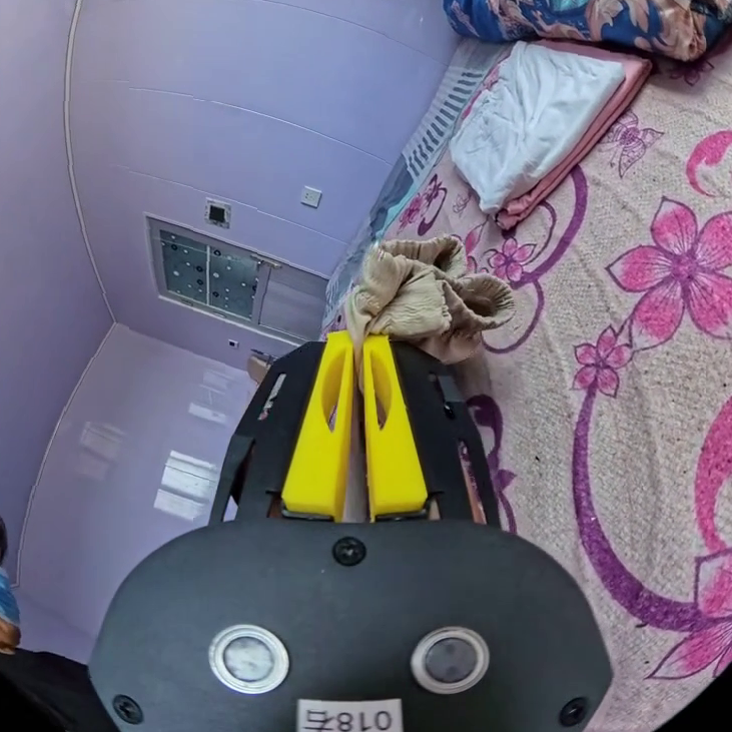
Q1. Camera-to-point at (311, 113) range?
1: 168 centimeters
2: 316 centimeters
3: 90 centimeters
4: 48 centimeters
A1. 3

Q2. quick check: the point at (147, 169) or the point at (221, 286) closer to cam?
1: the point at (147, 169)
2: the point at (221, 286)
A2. 1

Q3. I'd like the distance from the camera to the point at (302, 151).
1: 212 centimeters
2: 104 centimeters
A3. 2

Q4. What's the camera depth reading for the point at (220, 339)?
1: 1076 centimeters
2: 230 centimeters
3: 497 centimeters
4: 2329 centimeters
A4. 2

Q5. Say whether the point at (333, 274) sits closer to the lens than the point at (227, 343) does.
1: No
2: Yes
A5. 2

